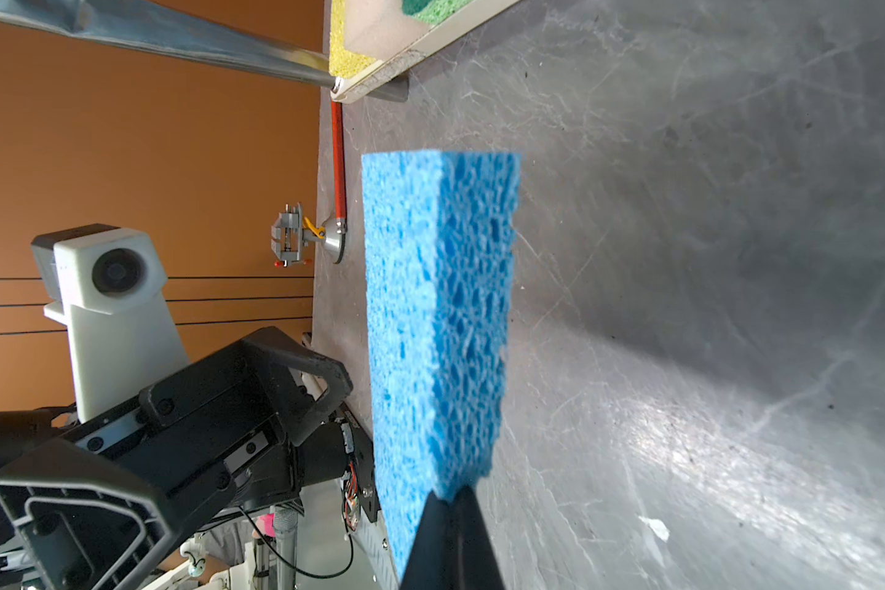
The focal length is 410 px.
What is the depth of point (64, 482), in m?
0.152
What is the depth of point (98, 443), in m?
0.184
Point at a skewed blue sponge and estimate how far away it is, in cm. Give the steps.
Pixel: (438, 198)
Endpoints: (440, 151), (440, 497)
Apparent size = 497 - 151 = 346 px
Physical size: about 6.5 cm
Depth = focal length * physical size / apparent size = 410 * 6.5 / 346 = 7.7 cm
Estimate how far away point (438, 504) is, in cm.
8.5
